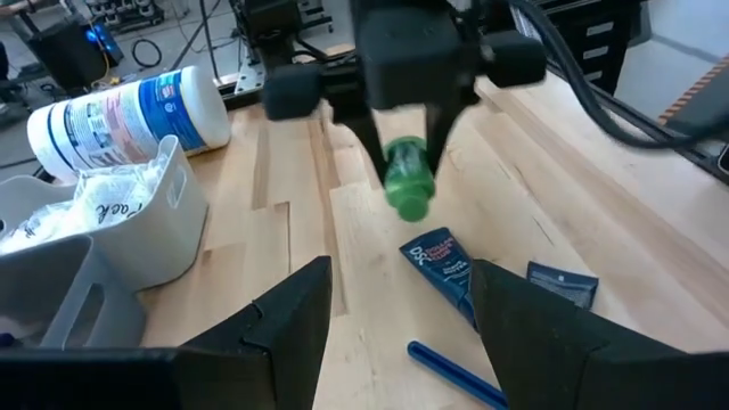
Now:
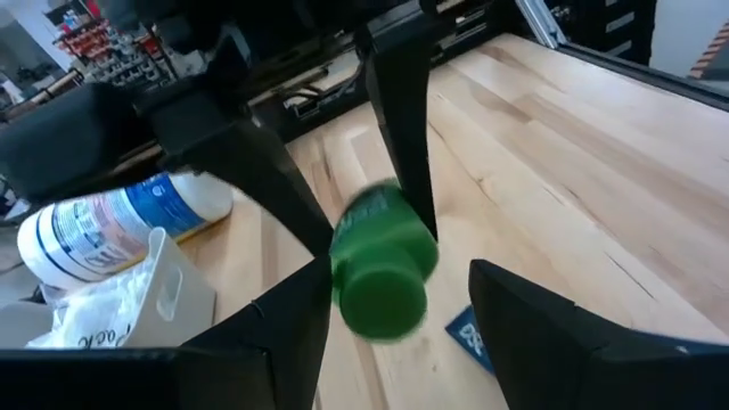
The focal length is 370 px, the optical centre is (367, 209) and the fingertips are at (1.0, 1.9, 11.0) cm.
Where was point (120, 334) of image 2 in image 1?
[132, 209]
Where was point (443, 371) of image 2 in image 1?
[392, 276]
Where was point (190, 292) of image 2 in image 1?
[190, 194]
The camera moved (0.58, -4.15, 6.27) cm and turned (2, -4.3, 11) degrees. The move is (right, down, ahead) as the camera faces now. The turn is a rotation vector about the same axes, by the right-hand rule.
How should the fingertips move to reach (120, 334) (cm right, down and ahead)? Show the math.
Match in image 1: (132, 209)
Lens distortion: small
Corrected for the turn = (132, 209) rotated by (-2, 4.3, -11) degrees = (174, 262)
Shift in y = 262 - 334 = -72 px
Pixels from centre = 262 - 209 = 53 px
Depth = (focal length * move down - pixels from centre * move ahead) / shift = (370 * (-4.15) - 53 * 6.27) / (-72) = (-1535.5 - 332.31) / (-72) = -1867.81 / (-72) = 25.9 cm
Right of the camera ~ -17.5 cm
Down from the camera ~ 8.9 cm
From the fingertips = (right, down, depth) - fingertips = (-17.5, 8.9, 25.9) - (1.0, 1.9, 11.0) = (-18.5, 7.0, 14.9) cm
Is that point where the fingertips would close? no
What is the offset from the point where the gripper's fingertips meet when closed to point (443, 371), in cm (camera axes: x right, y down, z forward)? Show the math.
Match in image 1: (392, 276)
Lens distortion: small
Corrected for the turn = (392, 276) rotated by (-2, 4.3, -11) degrees = (434, 281)
Shift in y = 281 - 371 = -90 px
Pixels from centre = 281 - 209 = 72 px
Depth = (focal length * move down - pixels from centre * move ahead) / shift = (370 * (-4.15) - 72 * 6.27) / (-90) = (-1535.5 - 451.44) / (-90) = -1986.94 / (-90) = 22.1 cm
Right of the camera = (x - centre x) * depth / focal length = (443 - 367) * 22.1 / 370 = 4.5 cm
Down from the camera = (y - centre y) * depth / focal length = (371 - 209) * 22.1 / 370 = 9.7 cm
From the fingertips = (right, down, depth) - fingertips = (4.5, 9.7, 22.1) - (1.0, 1.9, 11.0) = (3.5, 7.8, 11.1) cm
Is that point where the fingertips would close? no
